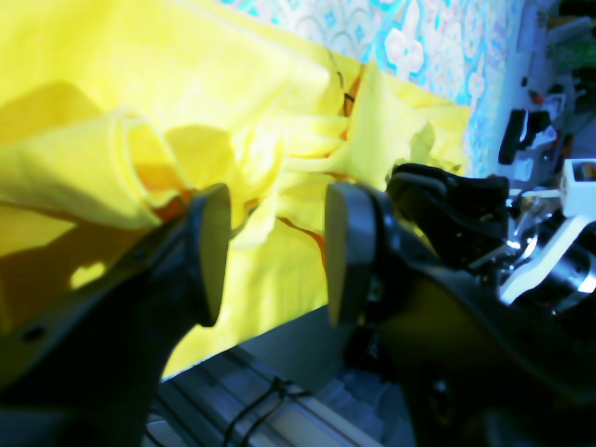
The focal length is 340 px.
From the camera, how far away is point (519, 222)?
23.3 centimetres

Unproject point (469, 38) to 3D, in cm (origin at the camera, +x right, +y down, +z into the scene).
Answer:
(20.5, -22.1, 40.9)

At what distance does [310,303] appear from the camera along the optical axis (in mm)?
255

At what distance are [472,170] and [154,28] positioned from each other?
51.2 cm

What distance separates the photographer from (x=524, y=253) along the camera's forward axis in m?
0.233

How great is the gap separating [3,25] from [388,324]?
0.504ft

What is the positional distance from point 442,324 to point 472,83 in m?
0.475

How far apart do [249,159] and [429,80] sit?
0.268 m

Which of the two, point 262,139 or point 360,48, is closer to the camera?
point 262,139

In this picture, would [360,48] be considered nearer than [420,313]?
No

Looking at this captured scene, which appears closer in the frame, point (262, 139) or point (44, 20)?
point (44, 20)

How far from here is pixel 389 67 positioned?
0.290 metres

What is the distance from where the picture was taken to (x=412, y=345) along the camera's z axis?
82 mm

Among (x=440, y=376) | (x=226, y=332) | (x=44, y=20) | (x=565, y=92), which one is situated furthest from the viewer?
(x=565, y=92)

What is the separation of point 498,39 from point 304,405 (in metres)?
0.548

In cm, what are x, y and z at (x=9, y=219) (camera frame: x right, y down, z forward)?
(-10.4, -0.1, 11.8)

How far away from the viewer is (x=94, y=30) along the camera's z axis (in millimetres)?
124

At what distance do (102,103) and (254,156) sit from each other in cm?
7.2

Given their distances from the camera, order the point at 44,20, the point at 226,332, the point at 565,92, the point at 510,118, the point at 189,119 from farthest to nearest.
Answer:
the point at 565,92 > the point at 510,118 > the point at 226,332 > the point at 189,119 > the point at 44,20

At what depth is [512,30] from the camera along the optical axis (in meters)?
0.530

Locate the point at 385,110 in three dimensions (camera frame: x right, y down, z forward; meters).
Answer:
(0.068, -0.088, 0.265)

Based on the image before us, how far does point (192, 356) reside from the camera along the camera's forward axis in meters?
0.195

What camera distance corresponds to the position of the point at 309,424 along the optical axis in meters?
0.212
